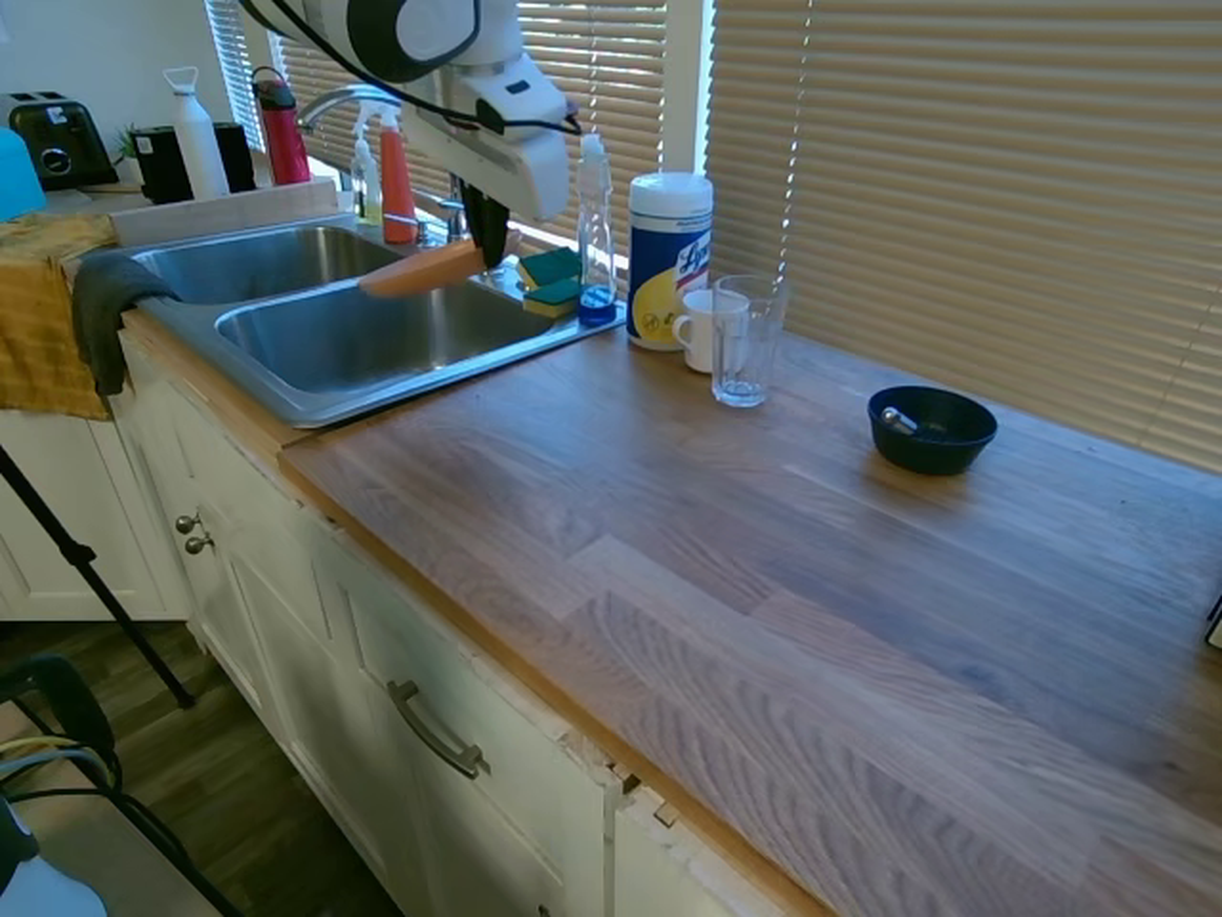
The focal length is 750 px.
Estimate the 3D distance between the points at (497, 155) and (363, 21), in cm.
17.8
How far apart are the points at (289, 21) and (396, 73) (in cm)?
9.3
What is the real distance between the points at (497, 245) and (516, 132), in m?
0.177
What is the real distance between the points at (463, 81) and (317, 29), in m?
0.118
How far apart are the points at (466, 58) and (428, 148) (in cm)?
14.8
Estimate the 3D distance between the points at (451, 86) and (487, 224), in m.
0.148
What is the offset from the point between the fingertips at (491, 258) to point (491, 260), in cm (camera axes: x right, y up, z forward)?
0.2, -0.5, -1.1
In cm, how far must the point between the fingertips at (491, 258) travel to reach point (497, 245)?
2.5
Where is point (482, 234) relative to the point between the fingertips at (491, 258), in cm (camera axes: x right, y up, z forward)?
-0.4, 1.6, -3.4
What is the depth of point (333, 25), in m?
0.515
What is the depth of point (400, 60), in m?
0.524
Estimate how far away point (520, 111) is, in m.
0.607
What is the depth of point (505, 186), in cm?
67.7
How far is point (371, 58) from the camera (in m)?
0.519
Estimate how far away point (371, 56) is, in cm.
51.8
